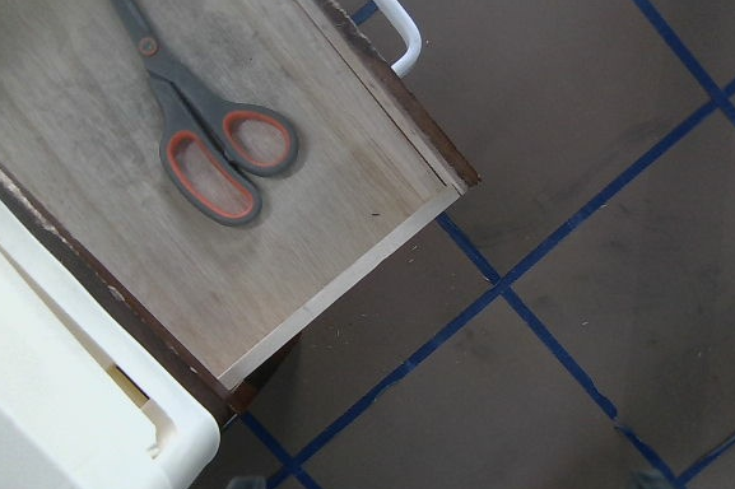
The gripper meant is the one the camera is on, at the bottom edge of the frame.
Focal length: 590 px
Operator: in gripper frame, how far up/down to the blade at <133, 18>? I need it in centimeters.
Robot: 19.1 centimeters up
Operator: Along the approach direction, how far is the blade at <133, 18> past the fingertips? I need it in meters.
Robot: Around 0.226 meters
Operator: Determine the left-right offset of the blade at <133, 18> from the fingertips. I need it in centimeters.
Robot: 17.6 centimeters to the left
